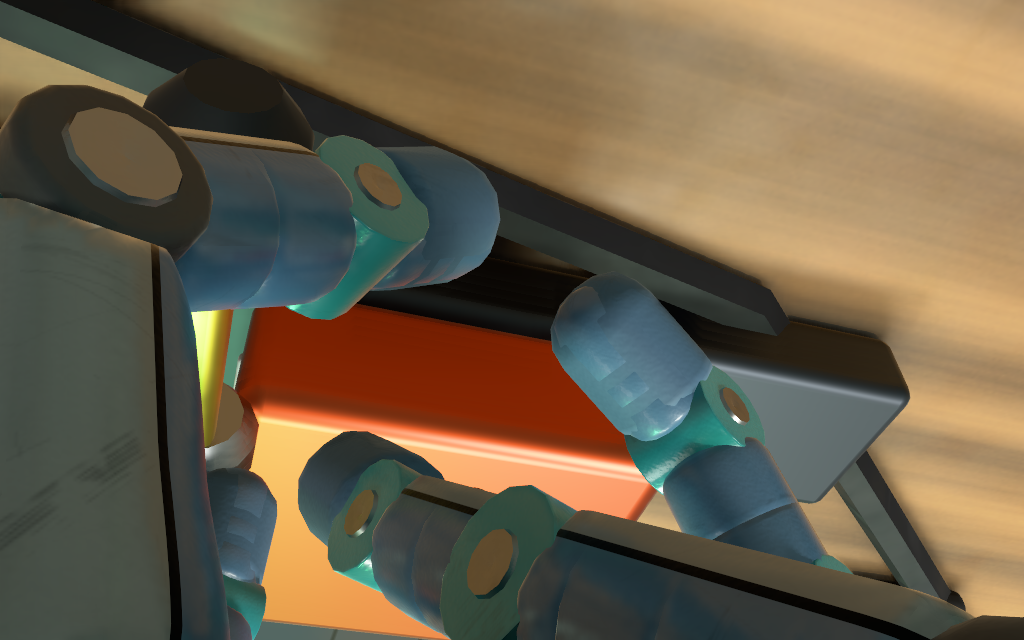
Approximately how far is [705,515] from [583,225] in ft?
0.411

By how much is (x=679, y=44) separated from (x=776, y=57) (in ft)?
0.074

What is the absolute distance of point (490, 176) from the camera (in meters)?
0.224

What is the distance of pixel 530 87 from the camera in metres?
0.214

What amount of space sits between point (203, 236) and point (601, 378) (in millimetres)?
62

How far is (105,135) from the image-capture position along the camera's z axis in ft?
0.222

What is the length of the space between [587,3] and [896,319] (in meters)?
0.136

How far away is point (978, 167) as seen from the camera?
0.769 feet

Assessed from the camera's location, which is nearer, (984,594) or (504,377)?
(504,377)

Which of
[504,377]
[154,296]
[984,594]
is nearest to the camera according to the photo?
[154,296]

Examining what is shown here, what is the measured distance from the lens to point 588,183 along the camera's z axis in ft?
0.765

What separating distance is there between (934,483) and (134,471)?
1.071ft

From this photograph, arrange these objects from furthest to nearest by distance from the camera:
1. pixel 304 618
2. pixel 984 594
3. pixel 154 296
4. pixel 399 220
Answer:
pixel 984 594 > pixel 304 618 > pixel 399 220 > pixel 154 296

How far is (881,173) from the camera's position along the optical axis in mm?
235

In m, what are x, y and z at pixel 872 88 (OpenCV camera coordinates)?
(0.083, -0.053, 0.218)

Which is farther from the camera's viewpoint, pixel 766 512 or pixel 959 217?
pixel 959 217

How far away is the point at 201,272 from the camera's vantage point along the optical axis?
0.244ft

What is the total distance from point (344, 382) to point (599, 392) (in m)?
0.072

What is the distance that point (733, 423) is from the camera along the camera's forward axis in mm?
121

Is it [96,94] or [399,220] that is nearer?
[96,94]

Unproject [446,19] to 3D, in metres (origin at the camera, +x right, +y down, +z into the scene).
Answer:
(-0.014, -0.064, 0.202)

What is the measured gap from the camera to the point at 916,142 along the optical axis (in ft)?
0.750

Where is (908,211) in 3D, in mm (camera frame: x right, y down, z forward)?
(102, -28, 243)
